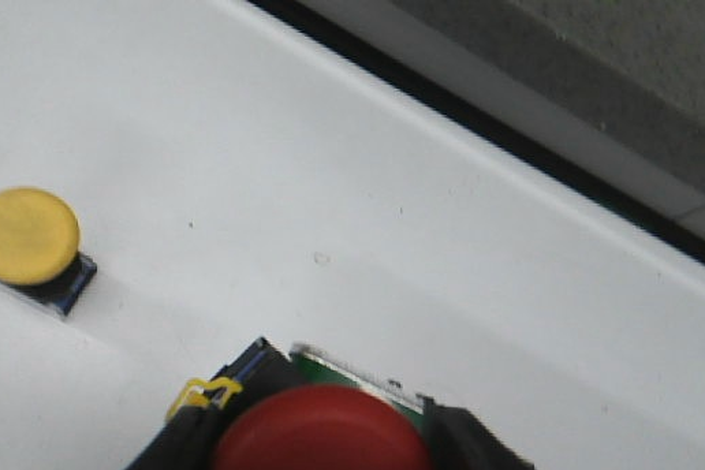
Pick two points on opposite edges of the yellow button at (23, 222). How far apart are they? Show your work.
Physical size: about 3.6 cm
Endpoints: (23, 187), (23, 284)
Size in the image = 284 - 187 = 97 px
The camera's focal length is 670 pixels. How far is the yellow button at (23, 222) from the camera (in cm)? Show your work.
Distance = focal length * physical size / size in the image = 670 * 3.6 / 97 = 24.9 cm
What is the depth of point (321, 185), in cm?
35.9
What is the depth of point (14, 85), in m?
0.329
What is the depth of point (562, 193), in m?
0.399
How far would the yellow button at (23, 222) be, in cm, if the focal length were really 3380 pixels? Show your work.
Distance = focal length * physical size / size in the image = 3380 * 3.6 / 97 = 125.4 cm
